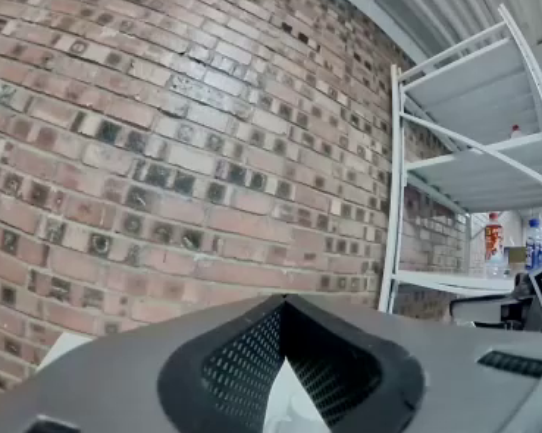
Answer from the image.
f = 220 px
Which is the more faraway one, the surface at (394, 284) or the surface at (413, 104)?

The surface at (413, 104).

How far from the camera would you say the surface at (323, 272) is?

68 cm.

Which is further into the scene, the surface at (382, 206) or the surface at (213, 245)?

The surface at (382, 206).

